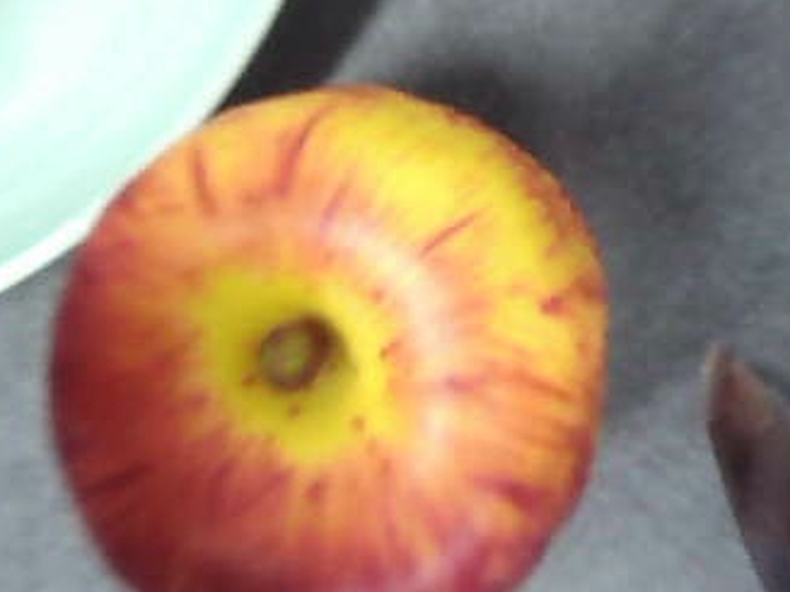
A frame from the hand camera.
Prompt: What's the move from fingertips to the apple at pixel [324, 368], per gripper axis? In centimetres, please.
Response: 0.1cm to the left, then 0.6cm up, then 0.9cm back

